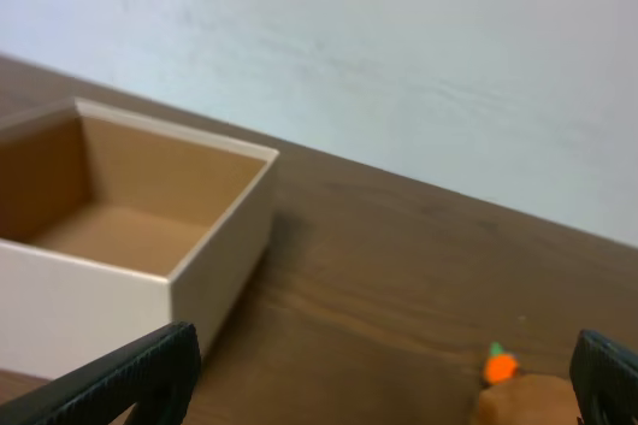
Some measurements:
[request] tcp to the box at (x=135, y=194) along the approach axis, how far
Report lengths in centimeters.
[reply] roughly 27.3 cm
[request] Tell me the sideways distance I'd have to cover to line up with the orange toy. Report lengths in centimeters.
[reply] right by 8.5 cm
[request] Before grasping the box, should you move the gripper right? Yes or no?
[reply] no
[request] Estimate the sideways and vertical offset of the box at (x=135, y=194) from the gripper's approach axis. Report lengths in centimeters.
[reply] left by 23.6 cm / down by 6.5 cm
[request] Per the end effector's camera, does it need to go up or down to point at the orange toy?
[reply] down
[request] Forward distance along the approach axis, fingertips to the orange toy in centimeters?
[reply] roughly 13.4 cm
